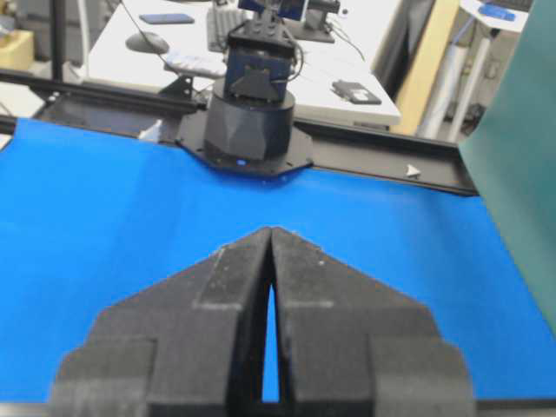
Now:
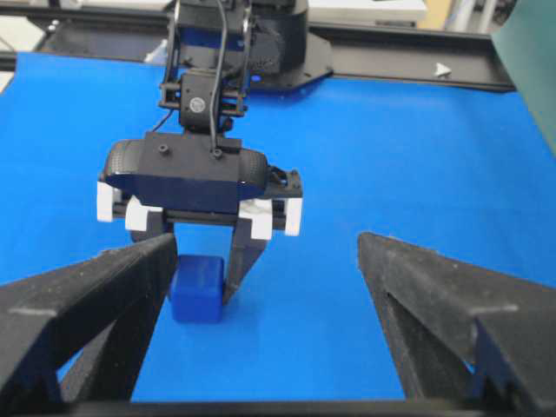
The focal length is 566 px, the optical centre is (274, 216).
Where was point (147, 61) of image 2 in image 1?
[140, 137]
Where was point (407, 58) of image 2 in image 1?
[380, 158]
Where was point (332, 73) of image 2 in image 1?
[311, 164]
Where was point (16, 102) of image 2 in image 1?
[11, 164]
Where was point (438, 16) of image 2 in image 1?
[410, 122]
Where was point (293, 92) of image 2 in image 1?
[274, 178]
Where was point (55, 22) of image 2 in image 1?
[56, 93]
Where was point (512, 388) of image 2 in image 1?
on the gripper
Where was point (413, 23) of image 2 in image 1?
[387, 127]
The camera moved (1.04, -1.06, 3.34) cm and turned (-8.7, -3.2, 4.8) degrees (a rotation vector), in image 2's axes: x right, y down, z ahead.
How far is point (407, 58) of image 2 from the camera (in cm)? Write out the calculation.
Same point in image 1: (380, 158)
Lens distortion: small
With the camera's turn undone = (380, 158) rotated by (8.7, 3.2, -4.8) degrees = (408, 57)
Parallax in x = 408 - 407 = 1 px, too small to triangulate
Depth ≈ 79.5 cm
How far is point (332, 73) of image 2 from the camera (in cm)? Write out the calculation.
Same point in image 1: (311, 164)
Lens distortion: small
With the camera's turn undone = (311, 164) rotated by (8.7, 3.2, -4.8) degrees = (336, 71)
Parallax in x = 336 - 332 = 4 px, too small to triangulate
Depth ≈ 73.2 cm
